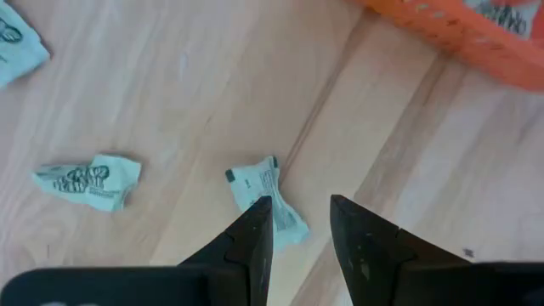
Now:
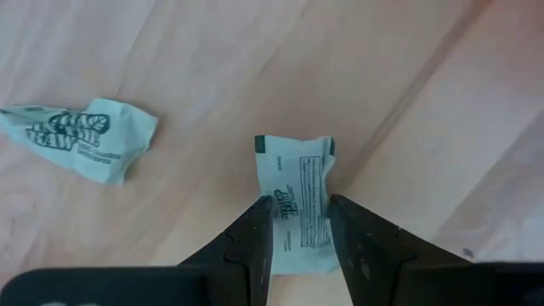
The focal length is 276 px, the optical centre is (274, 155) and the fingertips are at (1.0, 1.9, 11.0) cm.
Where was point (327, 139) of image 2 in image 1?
[270, 158]
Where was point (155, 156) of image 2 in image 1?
[143, 188]
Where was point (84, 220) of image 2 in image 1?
[99, 238]
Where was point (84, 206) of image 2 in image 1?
[98, 228]
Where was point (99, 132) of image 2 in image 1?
[102, 178]
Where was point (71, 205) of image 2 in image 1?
[89, 229]
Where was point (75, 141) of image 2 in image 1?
[86, 186]
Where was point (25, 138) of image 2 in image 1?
[53, 188]
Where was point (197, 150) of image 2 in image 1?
[172, 181]
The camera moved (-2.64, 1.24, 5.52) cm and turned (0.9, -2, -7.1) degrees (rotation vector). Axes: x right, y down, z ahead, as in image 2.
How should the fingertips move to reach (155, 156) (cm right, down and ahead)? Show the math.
In image 1: (143, 188)
Lens distortion: small
With the camera's turn undone = (143, 188) rotated by (-0.9, 2, 7.1) degrees = (151, 176)
Shift in y = 176 - 156 = 20 px
Pixels from centre = 176 - 155 = 21 px
Depth = (focal length × move down - pixels from centre × move ahead) / shift = (276 × 1.24 - 21 × 5.52) / 20 = (342.24 - 115.92) / 20 = 226.32 / 20 = 11.3 cm
Right of the camera = (x - centre x) × depth / focal length = (155 - 274) × 11.3 / 276 = -4.9 cm
Down from the camera = (y - centre y) × depth / focal length = (156 - 155) × 11.3 / 276 = 0.0 cm
Offset = (right, down, depth) - fingertips = (-4.9, 0.0, 11.3) - (1.0, 1.9, 11.0) = (-5.9, -1.9, 0.3) cm
Would closing now pinch that exact spot? no
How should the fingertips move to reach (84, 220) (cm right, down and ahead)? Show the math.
In image 1: (99, 238)
Lens distortion: small
With the camera's turn undone = (99, 238) rotated by (-0.9, 2, 7.1) degrees = (103, 220)
Shift in x = 103 - 84 = 19 px
Pixels from centre = 103 - 274 = -171 px
Depth = (focal length × move right - pixels from centre × move ahead) / shift = (276 × (-2.64) - (-171) × 5.52) / 19 = (-728.64 - (-943.92)) / 19 = 215.28 / 19 = 11.3 cm
Right of the camera = (x - centre x) × depth / focal length = (84 - 274) × 11.3 / 276 = -7.8 cm
Down from the camera = (y - centre y) × depth / focal length = (220 - 155) × 11.3 / 276 = 2.7 cm
Offset = (right, down, depth) - fingertips = (-7.8, 2.7, 11.3) - (1.0, 1.9, 11.0) = (-8.8, 0.8, 0.3) cm
Would closing now pinch that exact spot? no
